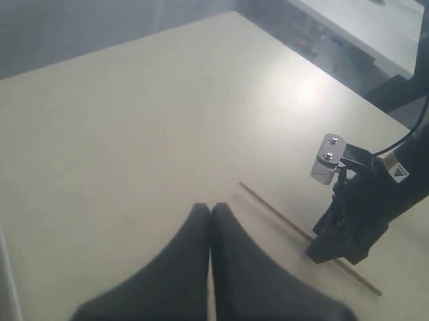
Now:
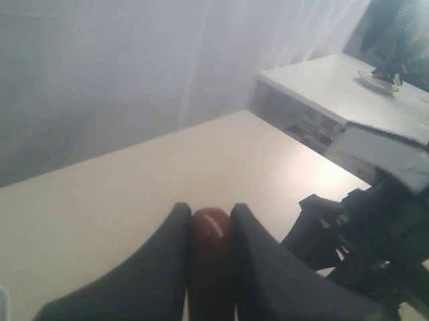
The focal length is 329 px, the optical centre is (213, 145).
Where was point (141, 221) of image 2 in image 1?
[131, 131]
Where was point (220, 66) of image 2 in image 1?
out of view
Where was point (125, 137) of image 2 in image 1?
[96, 38]
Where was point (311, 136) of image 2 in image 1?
[296, 43]
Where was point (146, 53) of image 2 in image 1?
out of view
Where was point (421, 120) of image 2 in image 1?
[407, 28]
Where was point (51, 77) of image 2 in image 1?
out of view
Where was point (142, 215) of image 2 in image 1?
[131, 124]
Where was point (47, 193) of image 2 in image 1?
[18, 98]
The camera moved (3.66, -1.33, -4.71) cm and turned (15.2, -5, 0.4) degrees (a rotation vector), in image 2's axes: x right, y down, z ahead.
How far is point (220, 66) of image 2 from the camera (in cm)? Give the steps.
Same point in image 1: out of view, so can't triangulate
Estimated depth ≈ 117.5 cm
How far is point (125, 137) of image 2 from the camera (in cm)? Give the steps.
Same point in image 1: (96, 38)
Lens distortion: small
Corrected for the turn = (96, 38) rotated by (-15.2, 5, -0.4) degrees = (132, 131)
Disparity in x = 132 - 125 = 7 px, too small to triangulate
Estimated depth ≈ 103.1 cm
